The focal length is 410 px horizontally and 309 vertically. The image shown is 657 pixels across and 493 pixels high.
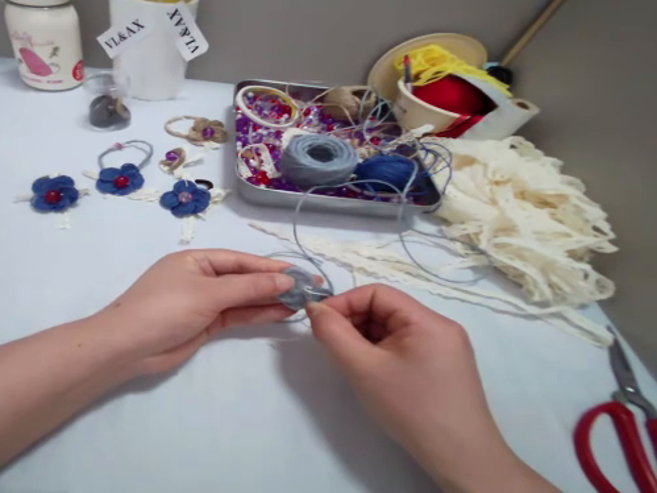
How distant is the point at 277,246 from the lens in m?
0.379

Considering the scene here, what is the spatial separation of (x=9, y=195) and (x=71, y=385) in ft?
0.790

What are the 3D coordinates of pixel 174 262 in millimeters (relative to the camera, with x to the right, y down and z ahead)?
(-97, 16, 256)

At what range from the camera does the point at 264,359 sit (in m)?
0.316

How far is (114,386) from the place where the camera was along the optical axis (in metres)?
0.228

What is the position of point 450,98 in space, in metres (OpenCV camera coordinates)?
(0.142, -0.238, 0.533)

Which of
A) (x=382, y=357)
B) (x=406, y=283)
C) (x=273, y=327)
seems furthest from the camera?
(x=406, y=283)

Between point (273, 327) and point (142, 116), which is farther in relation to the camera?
point (142, 116)

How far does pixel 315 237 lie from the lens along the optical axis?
1.344ft

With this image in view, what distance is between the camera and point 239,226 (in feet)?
1.244

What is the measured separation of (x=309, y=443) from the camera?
0.987 ft

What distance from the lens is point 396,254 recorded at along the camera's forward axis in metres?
0.413

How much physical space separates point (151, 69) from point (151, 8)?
0.299 ft

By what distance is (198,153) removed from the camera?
41.2 centimetres

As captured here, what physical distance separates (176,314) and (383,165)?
0.916 ft

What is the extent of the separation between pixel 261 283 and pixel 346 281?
13.7 cm

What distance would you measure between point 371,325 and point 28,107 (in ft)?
1.538

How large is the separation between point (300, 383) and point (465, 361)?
4.26 inches

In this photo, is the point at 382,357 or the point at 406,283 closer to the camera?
the point at 382,357

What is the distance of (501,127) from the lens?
1.592ft

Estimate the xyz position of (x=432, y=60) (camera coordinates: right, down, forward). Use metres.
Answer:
(0.128, -0.307, 0.532)

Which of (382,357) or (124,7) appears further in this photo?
(124,7)

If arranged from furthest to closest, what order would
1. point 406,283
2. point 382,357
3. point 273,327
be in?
point 406,283, point 273,327, point 382,357
